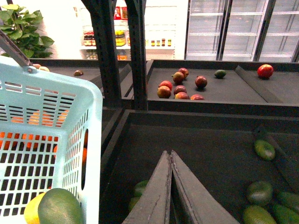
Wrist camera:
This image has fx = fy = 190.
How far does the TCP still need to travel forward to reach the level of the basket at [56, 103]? approximately 9.8 in
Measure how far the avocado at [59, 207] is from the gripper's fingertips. approximately 9.7 in
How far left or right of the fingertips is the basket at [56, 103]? left by 7.5 in
